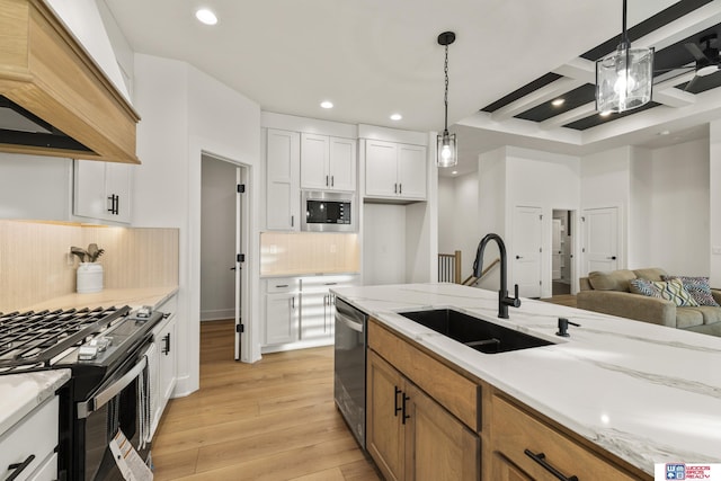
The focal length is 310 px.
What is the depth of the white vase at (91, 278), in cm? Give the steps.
Edges: (88, 262), (88, 293)
Actual size ≈ 23.4 cm
Size in pixels = 293 - 262 = 31 px
Distance = focal length · actual size / size in pixels = 310 · 23.4 / 31 = 234.0 cm
